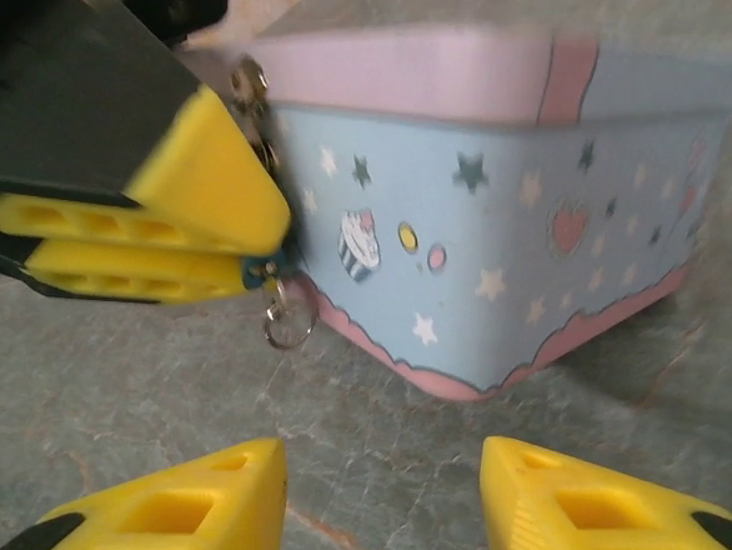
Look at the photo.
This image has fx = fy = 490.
Q: From this vantage point, how far off is the tin @ column 502, row 231, in meters? Reply in plain English.
A: I'd estimate 0.091 m.
Q: If I drew a straight line from the tin @ column 502, row 231 to the spot at pixel column 80, row 455, how long would it be, in meters? Reply in plain English.
A: Approximately 0.274 m.
Q: Give me the range from the camera to the padlock @ column 255, row 271. Measure in meters. Reply in plain English.
A: Close to 0.139 m.
